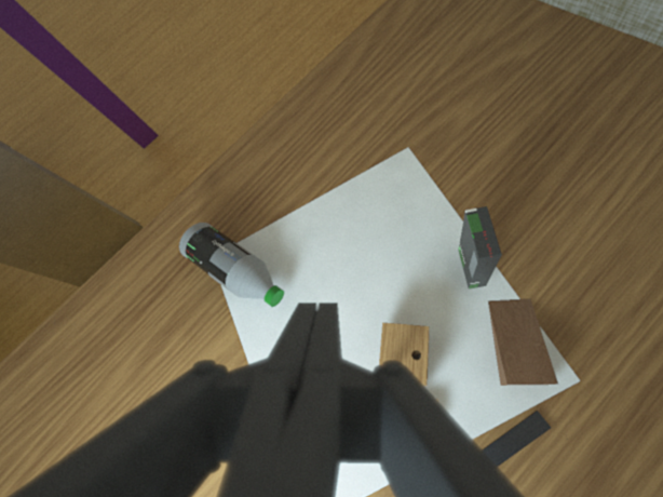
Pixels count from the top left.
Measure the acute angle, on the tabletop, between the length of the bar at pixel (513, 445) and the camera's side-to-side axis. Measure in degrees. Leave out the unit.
32
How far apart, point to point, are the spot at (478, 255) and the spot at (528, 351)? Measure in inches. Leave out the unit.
5.9
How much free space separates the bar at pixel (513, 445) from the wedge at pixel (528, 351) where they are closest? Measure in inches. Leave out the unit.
1.1
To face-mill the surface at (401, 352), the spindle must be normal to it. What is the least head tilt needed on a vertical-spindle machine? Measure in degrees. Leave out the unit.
0
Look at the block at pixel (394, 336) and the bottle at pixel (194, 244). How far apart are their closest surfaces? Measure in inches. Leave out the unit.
6.2
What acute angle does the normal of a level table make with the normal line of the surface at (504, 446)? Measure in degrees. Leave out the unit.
0
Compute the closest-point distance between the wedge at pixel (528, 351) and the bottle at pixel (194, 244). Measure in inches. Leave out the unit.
11.5
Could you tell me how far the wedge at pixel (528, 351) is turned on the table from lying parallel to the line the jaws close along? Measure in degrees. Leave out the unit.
89
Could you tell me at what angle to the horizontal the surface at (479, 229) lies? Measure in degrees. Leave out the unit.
0
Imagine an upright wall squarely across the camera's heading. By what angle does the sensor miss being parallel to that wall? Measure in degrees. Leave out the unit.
64
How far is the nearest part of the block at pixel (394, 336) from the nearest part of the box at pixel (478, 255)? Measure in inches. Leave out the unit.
3.2
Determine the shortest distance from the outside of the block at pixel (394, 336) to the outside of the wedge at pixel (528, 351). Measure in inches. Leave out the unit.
3.3
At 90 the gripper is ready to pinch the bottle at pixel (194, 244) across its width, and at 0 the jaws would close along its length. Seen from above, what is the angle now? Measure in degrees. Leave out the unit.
35
